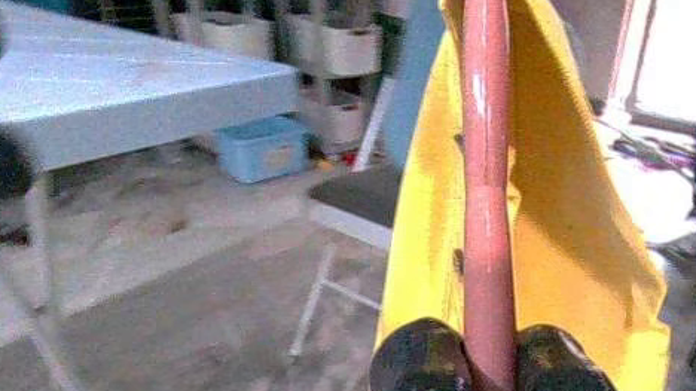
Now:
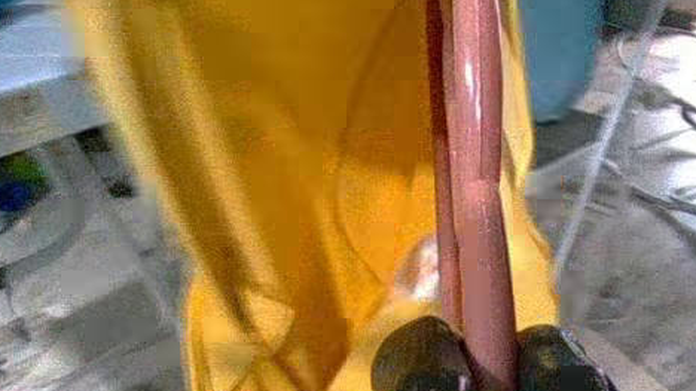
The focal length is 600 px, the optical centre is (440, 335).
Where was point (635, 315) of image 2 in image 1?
hidden
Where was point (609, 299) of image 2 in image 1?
hidden
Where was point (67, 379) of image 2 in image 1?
out of view
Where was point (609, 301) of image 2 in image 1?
hidden
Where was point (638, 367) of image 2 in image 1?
out of view
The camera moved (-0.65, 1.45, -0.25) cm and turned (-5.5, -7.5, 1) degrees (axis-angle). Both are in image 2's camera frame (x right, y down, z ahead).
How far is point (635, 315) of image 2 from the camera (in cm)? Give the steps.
In image 1: hidden, so can't triangulate
Estimated depth ≈ 123.9 cm
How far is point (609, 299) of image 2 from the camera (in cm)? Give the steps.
In image 1: hidden, so can't triangulate
Estimated depth ≈ 128.4 cm
